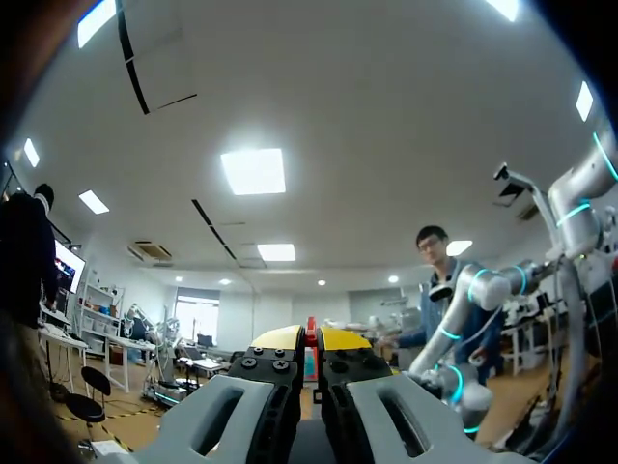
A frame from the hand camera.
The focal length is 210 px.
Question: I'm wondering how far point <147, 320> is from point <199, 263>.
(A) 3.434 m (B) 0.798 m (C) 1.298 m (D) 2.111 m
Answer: (D) 2.111 m

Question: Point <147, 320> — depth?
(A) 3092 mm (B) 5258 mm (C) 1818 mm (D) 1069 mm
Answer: (C) 1818 mm

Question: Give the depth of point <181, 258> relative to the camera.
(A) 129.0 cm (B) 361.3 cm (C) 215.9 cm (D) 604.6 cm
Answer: (B) 361.3 cm

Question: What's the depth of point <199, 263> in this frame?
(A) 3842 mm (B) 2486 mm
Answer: (A) 3842 mm

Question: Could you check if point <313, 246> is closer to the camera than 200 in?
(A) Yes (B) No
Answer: (A) Yes

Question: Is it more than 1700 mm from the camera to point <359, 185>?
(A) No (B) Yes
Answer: (B) Yes

